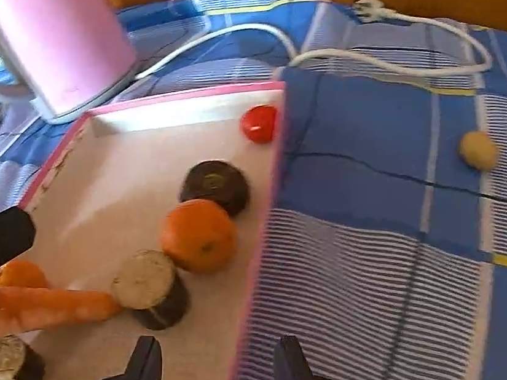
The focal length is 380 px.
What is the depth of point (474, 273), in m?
0.162
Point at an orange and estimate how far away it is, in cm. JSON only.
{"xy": [199, 230], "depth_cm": 18.6}
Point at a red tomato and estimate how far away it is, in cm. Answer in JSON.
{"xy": [257, 125], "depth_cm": 24.8}
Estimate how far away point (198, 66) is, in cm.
34.4
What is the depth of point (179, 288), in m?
0.184
